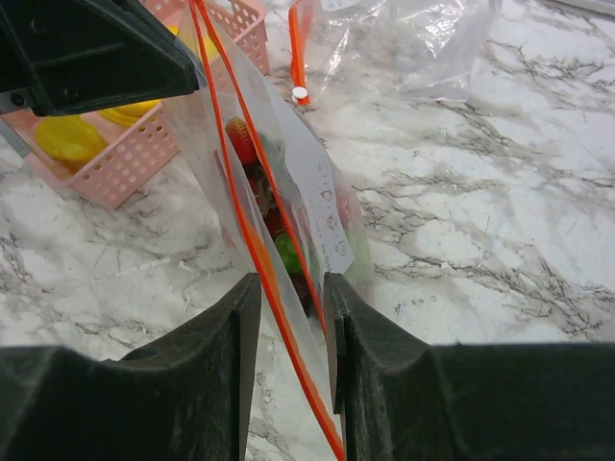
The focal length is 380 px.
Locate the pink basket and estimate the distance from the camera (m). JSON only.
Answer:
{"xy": [126, 158], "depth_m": 0.398}

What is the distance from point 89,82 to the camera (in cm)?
18.1

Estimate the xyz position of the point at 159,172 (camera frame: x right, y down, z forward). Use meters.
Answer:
(-0.179, -0.072, 0.453)

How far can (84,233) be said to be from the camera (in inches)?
17.09

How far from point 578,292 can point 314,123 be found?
1.086 ft

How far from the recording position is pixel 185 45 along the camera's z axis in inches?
6.67

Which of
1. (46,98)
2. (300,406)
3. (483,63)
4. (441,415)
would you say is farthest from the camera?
(483,63)

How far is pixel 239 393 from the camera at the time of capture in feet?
0.322

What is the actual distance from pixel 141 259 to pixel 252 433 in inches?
8.50

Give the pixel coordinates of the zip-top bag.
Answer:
(322,206)

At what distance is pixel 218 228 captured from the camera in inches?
16.59

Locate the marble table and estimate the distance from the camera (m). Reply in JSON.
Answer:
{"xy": [500, 221], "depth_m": 0.394}

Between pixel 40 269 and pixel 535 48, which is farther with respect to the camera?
pixel 535 48

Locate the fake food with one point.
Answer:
(285, 252)

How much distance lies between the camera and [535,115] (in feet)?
1.424

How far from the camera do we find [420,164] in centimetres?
42.5

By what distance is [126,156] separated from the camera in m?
0.397

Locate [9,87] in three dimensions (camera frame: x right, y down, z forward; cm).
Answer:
(-14.4, -6.9, 18.0)

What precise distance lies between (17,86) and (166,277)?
0.835ft

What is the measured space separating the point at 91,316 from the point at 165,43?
33.5cm

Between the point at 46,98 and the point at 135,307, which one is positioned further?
the point at 135,307
